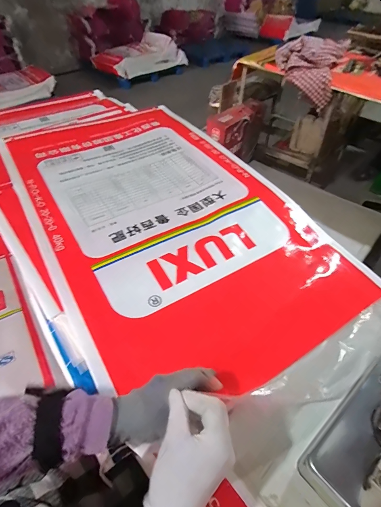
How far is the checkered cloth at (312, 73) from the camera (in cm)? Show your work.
Edge pixels: (317, 37), (317, 111)
Actual span ~ 37.2 cm
Span in the image = 111 - 37 = 74 px
Focal length ~ 290 px
Depth = focal length * actual span / span in the image = 290 * 37.2 / 74 = 145.8 cm
